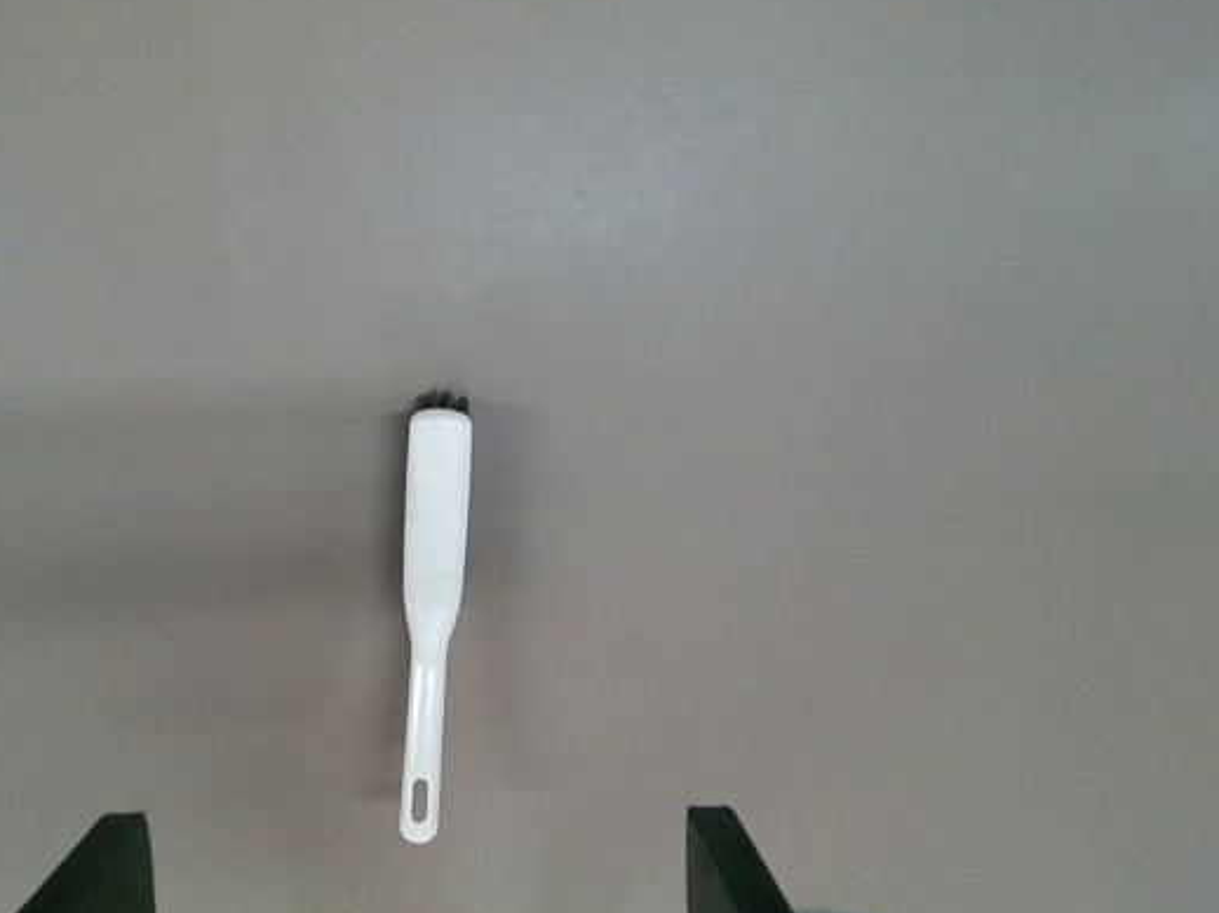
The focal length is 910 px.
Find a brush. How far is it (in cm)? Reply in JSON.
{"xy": [428, 536], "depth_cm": 57.2}
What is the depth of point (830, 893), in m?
0.697
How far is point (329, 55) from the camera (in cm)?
54.6
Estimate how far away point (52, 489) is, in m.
0.602
